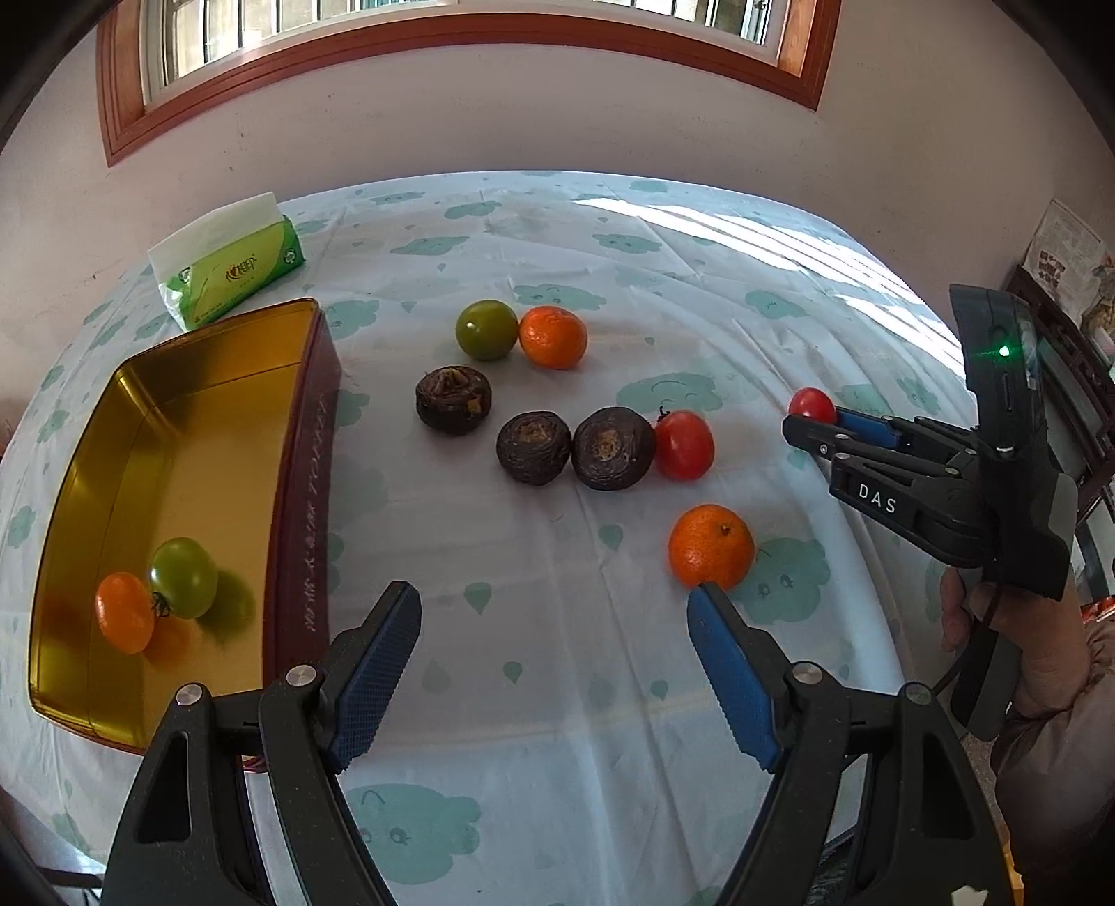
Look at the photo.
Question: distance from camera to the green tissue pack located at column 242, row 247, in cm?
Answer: 25.8

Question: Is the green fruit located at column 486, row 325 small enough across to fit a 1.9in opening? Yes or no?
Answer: Yes

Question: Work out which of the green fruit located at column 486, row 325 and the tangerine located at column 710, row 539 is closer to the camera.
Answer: tangerine

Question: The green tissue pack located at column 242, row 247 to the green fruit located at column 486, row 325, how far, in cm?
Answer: 25.7

